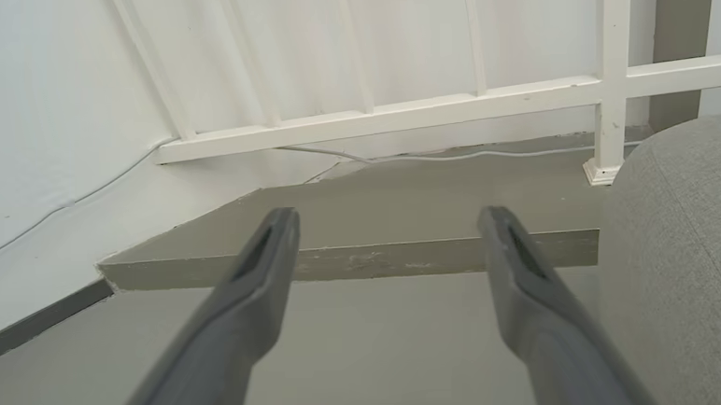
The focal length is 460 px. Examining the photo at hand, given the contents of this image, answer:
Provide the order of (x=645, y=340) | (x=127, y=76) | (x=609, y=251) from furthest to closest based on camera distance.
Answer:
(x=127, y=76), (x=609, y=251), (x=645, y=340)

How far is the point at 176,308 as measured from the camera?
90.2 cm

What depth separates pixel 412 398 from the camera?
24.08 inches

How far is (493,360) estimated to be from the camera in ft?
2.054

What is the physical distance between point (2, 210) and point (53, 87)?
9.78 inches

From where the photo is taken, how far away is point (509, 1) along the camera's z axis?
871 millimetres

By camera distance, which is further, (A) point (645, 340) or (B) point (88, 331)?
(B) point (88, 331)

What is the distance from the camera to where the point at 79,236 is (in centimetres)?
92.7

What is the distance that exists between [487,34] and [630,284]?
0.679 m

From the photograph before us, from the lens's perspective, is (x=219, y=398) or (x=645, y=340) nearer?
(x=219, y=398)

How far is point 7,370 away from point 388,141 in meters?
0.884

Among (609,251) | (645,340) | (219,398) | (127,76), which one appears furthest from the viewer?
(127,76)

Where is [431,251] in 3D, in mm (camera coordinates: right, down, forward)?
(122, 82, 767)

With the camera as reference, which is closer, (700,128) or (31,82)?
(700,128)

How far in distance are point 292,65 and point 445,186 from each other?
0.444m

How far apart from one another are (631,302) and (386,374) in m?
0.377

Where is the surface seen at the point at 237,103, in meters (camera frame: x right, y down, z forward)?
(-0.267, -0.218, 0.994)

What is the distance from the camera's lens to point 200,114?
3.153 feet

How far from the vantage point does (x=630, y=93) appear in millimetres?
693

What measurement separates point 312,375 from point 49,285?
2.015 ft

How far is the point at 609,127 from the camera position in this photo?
0.728 metres

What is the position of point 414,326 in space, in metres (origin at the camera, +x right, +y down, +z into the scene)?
(0.085, 0.191, 0.713)

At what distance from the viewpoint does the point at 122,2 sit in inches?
30.84
